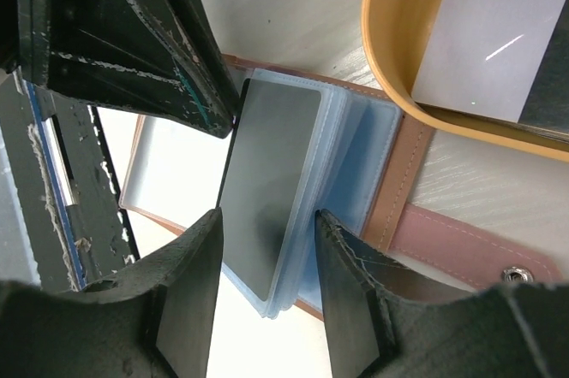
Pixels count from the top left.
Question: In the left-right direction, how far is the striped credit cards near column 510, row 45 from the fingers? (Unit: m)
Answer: 0.074 m right.

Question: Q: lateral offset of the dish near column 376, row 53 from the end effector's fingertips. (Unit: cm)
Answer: 3.5 cm right.

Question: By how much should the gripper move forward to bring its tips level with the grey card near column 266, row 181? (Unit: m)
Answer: 0.014 m.

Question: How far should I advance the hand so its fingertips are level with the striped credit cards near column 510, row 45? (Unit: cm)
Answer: 1.9 cm.

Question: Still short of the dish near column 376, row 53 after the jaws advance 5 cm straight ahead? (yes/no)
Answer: No.

